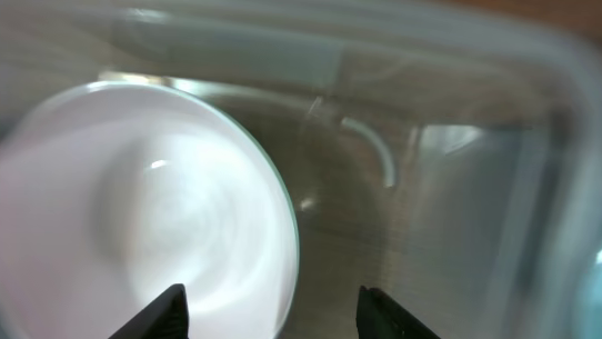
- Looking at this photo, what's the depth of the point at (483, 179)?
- 179 millimetres
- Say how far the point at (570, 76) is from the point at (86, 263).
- 238 millimetres
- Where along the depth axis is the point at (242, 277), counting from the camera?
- 166 millimetres
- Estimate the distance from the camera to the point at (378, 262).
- 187 millimetres
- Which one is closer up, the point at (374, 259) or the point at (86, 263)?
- The point at (86, 263)
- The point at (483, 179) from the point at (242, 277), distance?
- 125 millimetres
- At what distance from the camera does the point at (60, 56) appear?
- 184 millimetres
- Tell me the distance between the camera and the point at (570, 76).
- 170 millimetres
